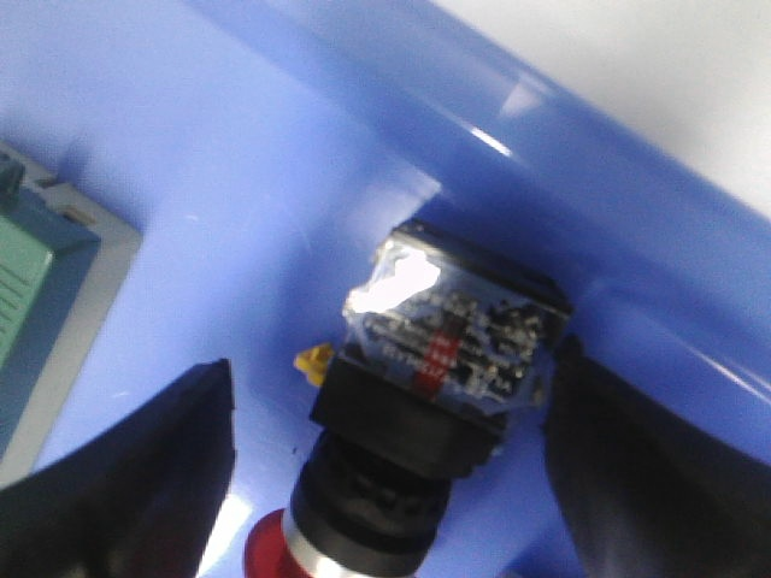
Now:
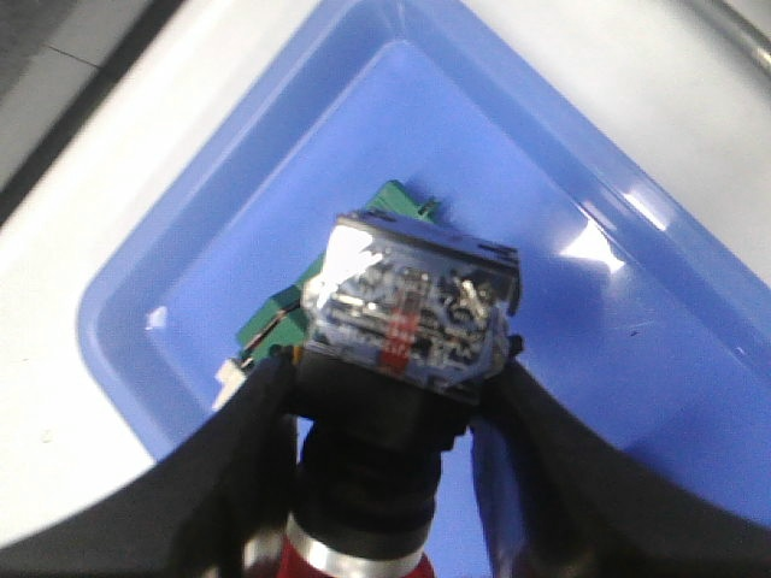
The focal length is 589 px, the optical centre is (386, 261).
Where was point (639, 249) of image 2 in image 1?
[447, 161]
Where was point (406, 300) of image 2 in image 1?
moved
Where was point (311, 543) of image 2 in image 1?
moved
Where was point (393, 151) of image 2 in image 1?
out of view
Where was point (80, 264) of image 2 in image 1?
out of view
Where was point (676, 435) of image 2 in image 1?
hidden
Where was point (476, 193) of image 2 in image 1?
[131, 113]
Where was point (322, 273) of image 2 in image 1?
moved
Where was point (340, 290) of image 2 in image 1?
moved
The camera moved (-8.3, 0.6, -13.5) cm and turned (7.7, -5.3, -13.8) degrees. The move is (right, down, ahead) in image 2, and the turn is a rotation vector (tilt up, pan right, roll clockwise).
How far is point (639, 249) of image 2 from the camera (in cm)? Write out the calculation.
Match in image 1: (447, 161)
Lens distortion: small
Corrected for the turn = (447, 161) rotated by (-7.7, 5.3, 13.8) degrees = (514, 263)
Disparity in x = 514 - 639 = -125 px
Pixels from centre = 514 - 386 = 128 px
Depth = (focal length × move right - pixels from centre × move ahead) / disparity = (589 × (-8.3) - 128 × (-13.5)) / (-125) = (-4888.7 - (-1728)) / (-125) = -3160.7 / (-125) = 25.3 cm
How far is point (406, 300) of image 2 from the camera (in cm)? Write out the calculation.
Match in image 1: it moved, so can't triangulate
Estimated depth ≈ 10.6 cm
